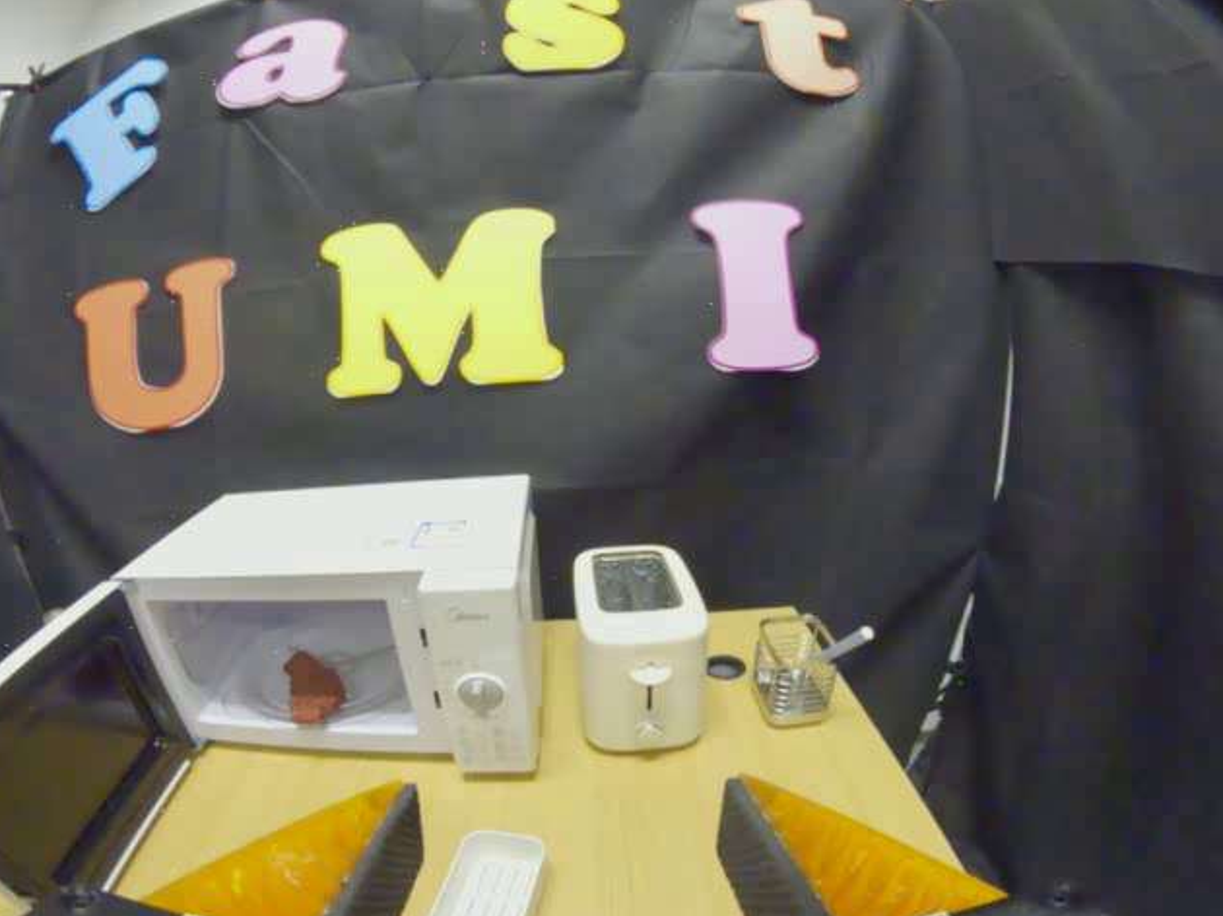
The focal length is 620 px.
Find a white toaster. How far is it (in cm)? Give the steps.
Position in the image: (641, 610)
Edges: (582, 651), (707, 643)
Apparent size = sqrt((707 - 582)**2 + (651 - 643)**2) = 125 px
Actual size ~ 11.6 cm
Distance from the camera = focal length * actual size / apparent size = 620 * 11.6 / 125 = 57.5 cm
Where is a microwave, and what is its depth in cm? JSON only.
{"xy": [321, 625], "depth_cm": 78.7}
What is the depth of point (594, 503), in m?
0.95
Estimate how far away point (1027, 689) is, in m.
0.78
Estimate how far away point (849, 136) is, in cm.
67.8
